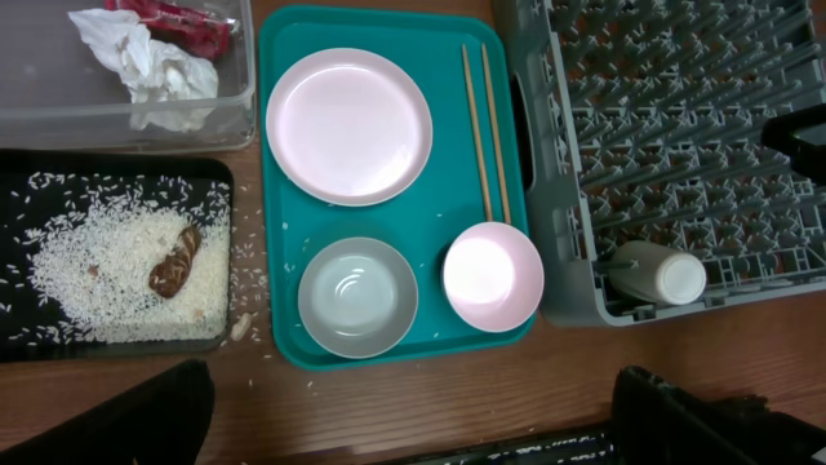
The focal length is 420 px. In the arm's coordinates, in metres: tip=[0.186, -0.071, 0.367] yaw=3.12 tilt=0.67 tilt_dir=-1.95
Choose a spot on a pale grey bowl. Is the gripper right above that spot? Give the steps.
Pale grey bowl: at (356, 288)
Spot straight below the gripper: (320, 319)
Gap right in the image ≈ 0.036 m
Gap up in the image ≈ 0.034 m
Image right, in the arm's axes = (cos(yaw), sin(yaw)) = (cos(3.12), sin(3.12)) = (-1.000, 0.022)
Image up, in the arm's axes = (-sin(yaw), cos(yaw)) = (-0.022, -1.000)
Move = gap right * image right + gap up * image up = 0.036 * (-1.000, 0.022) + 0.034 * (-0.022, -1.000) = (-0.037, -0.033) m
New position = tip + move = (0.186, -0.071) + (-0.037, -0.033) = (0.149, -0.104) m
Distance to move = sqrt((-0.037)^2 + (-0.033)^2) = 0.050 m
Lined up (within 0.02 m)? 0.050 >= 0.02, so no
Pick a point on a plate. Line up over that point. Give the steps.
Plate: at (349, 111)
Spot straight below the gripper: (320, 319)
Gap right in the image ≈ 0.021 m
Gap up in the image ≈ 0.237 m
Image right, in the arm's axes = (cos(yaw), sin(yaw)) = (cos(3.12), sin(3.12)) = (-1.000, 0.022)
Image up, in the arm's axes = (-sin(yaw), cos(yaw)) = (-0.022, -1.000)
Move = gap right * image right + gap up * image up = 0.021 * (-1.000, 0.022) + 0.237 * (-0.022, -1.000) = (-0.026, -0.237) m
New position = tip + move = (0.186, -0.071) + (-0.026, -0.237) = (0.160, -0.308) m
Distance to move = sqrt((-0.026)^2 + (-0.237)^2) = 0.238 m
Lined up already (within 0.02 m)? 0.238 >= 0.02, so no
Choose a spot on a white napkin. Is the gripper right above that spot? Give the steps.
White napkin: at (164, 76)
Spot straight below the gripper: (320, 319)
Gap right in the image ≈ -0.166 m
Gap up in the image ≈ 0.238 m
Image right, in the arm's axes = (cos(yaw), sin(yaw)) = (cos(3.12), sin(3.12)) = (-1.000, 0.022)
Image up, in the arm's axes = (-sin(yaw), cos(yaw)) = (-0.022, -1.000)
Move = gap right * image right + gap up * image up = -0.166 * (-1.000, 0.022) + 0.238 * (-0.022, -1.000) = (0.161, -0.242) m
New position = tip + move = (0.186, -0.071) + (0.161, -0.242) = (0.347, -0.313) m
Distance to move = sqrt(0.161^2 + (-0.242)^2) = 0.291 m
Lined up (within 0.02 m)? 0.291 >= 0.02, so no
